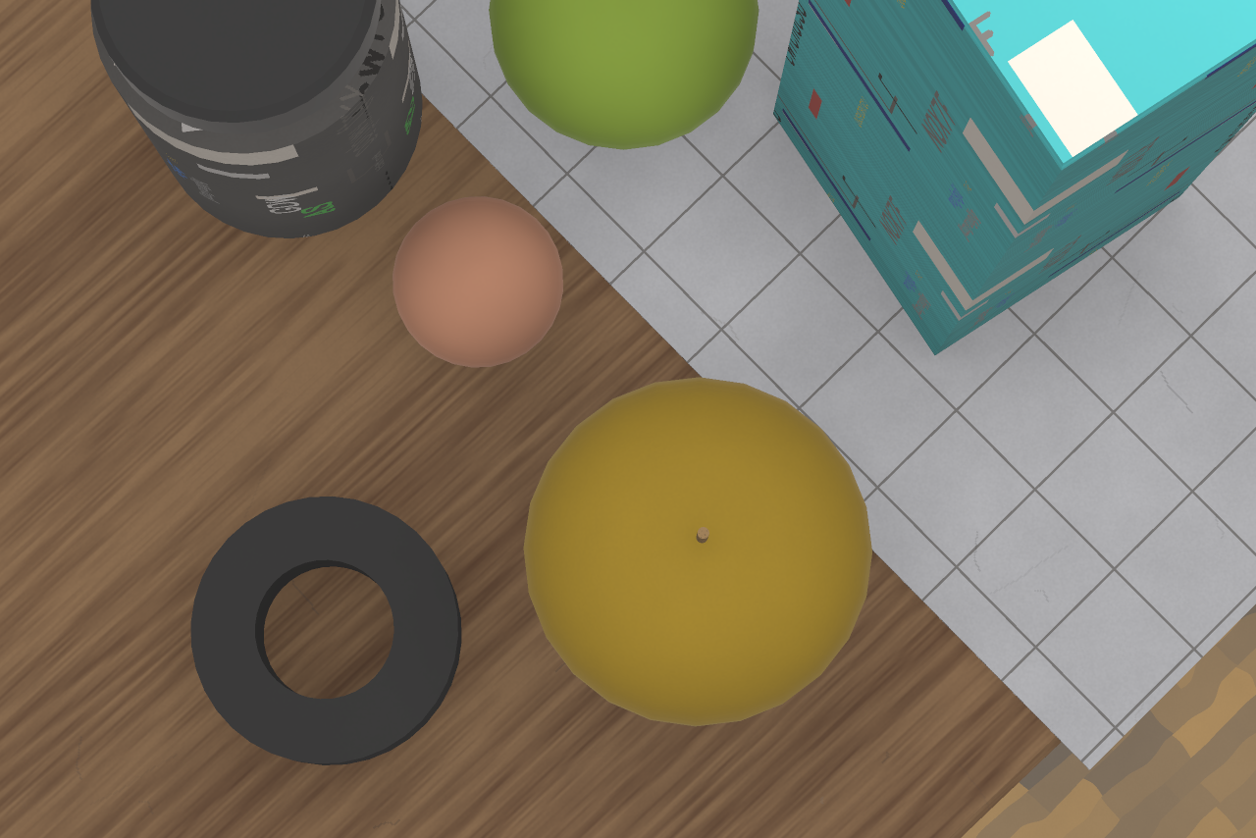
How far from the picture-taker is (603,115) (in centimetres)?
73.6

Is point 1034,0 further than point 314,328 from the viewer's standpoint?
No

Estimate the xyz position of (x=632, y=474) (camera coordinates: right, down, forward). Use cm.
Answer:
(0.1, 1.2, 70.2)

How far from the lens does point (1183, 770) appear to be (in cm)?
144.4

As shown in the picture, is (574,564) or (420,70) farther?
(420,70)

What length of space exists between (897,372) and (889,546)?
0.136ft

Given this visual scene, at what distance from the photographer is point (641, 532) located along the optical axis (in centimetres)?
69.7

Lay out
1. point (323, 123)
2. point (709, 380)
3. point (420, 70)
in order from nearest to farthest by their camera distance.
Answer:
point (323, 123) < point (709, 380) < point (420, 70)

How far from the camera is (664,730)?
76.2cm

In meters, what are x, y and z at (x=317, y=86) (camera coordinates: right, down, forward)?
(-0.063, -0.067, 0.656)

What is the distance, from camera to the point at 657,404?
71.3cm

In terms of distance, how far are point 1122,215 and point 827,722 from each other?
0.139m

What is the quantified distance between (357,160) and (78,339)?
3.87 inches

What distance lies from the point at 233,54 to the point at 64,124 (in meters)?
0.136

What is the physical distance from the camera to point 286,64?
656mm

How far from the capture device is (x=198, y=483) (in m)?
0.769

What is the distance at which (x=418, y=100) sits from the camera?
760 mm

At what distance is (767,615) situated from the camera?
69.9cm

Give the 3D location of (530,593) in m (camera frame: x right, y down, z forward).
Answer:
(-0.022, 0.039, 0.724)

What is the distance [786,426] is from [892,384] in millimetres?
66

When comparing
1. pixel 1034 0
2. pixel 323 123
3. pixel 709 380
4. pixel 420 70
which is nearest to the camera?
pixel 1034 0

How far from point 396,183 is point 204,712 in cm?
13.4

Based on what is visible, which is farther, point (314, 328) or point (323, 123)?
point (314, 328)
